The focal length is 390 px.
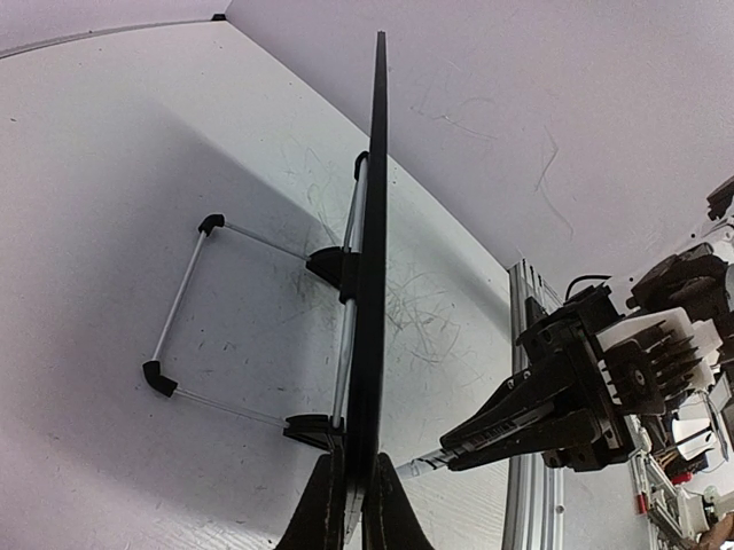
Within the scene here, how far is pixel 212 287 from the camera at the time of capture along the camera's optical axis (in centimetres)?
28.7

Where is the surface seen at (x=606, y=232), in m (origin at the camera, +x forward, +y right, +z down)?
(0.626, 0.465, -0.067)

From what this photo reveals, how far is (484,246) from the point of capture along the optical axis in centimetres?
71.7

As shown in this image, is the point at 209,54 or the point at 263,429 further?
the point at 209,54

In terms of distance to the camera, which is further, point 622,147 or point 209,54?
point 622,147

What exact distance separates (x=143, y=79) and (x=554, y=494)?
69.5 centimetres

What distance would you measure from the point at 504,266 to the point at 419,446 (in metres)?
0.492

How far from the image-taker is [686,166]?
509mm

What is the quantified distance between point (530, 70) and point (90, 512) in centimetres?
73.1

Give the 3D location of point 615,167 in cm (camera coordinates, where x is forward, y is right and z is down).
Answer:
(56.4, 45.0, -17.4)

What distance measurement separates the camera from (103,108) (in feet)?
1.009

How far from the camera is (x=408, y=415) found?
339 mm

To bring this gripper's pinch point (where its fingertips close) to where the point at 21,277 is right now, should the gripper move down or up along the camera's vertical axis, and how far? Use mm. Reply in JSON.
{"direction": "up", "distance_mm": 45}

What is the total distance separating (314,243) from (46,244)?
0.252 m

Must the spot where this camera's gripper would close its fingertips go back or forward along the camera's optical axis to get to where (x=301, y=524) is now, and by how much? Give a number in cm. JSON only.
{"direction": "back", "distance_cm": 3.3}

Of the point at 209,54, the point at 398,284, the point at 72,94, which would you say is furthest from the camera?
the point at 209,54

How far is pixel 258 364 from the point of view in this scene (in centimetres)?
27.5

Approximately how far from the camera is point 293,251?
14.48 inches

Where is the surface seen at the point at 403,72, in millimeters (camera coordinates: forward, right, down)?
(604, 78, -331)

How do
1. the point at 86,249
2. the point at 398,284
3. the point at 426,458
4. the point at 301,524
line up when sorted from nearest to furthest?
1. the point at 301,524
2. the point at 426,458
3. the point at 86,249
4. the point at 398,284

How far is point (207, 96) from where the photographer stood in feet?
1.391

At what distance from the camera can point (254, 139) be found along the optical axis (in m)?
0.435

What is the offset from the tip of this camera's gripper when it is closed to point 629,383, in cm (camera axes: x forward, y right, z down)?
(4.7, 12.2, 0.0)

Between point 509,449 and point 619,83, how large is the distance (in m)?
0.613

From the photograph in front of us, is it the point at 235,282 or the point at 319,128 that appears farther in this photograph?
the point at 319,128

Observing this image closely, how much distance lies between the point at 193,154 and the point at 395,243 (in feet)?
0.873

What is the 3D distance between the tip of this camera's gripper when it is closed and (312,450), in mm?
186
